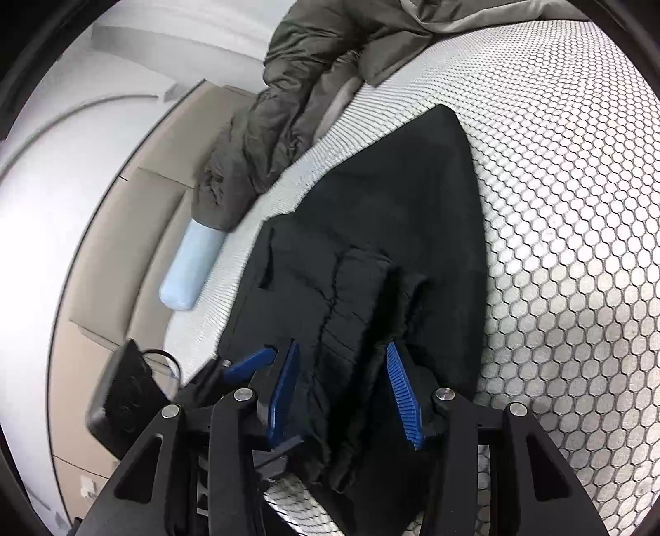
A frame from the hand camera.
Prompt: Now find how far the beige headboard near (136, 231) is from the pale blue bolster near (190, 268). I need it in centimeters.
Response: 48.7

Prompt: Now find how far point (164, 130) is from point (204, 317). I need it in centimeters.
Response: 118.1

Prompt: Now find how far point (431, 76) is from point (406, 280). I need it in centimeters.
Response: 31.1

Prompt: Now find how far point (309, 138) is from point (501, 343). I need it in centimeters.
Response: 56.3

